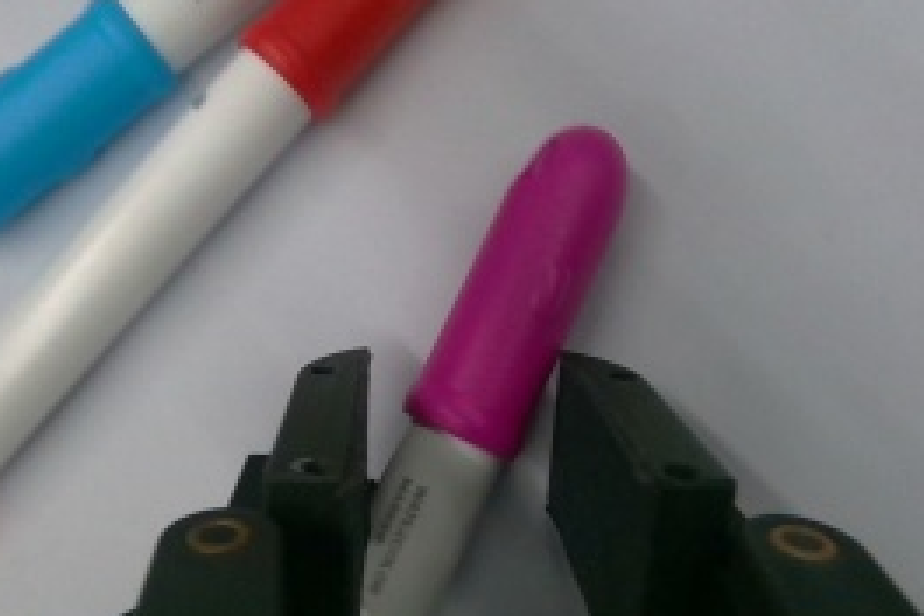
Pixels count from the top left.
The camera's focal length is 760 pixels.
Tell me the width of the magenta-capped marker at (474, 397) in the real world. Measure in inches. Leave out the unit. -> 0.6
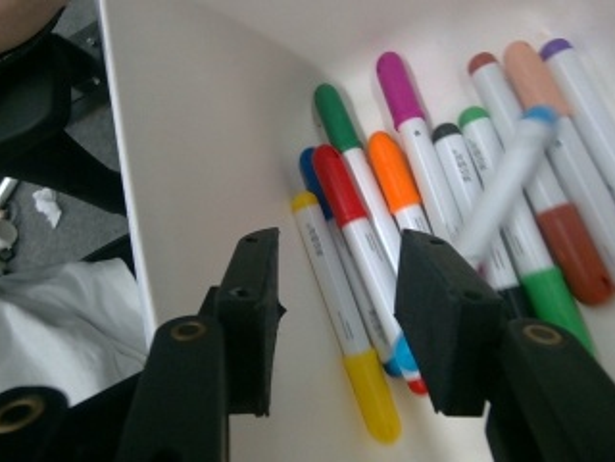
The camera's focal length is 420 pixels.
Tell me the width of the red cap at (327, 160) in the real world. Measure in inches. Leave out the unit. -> 0.6
